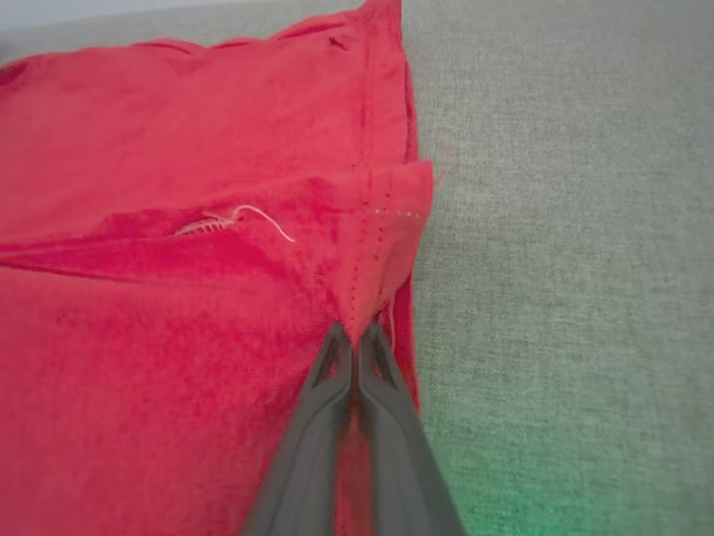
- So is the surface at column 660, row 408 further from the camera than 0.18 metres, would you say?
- no
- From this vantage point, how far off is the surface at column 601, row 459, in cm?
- 9.9 centimetres
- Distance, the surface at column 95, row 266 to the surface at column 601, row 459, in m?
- 0.181 metres
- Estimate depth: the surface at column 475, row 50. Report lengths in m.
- 0.181 metres
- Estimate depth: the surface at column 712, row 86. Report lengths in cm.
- 15.0 centimetres
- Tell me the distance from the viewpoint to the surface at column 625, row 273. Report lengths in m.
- 0.122 metres
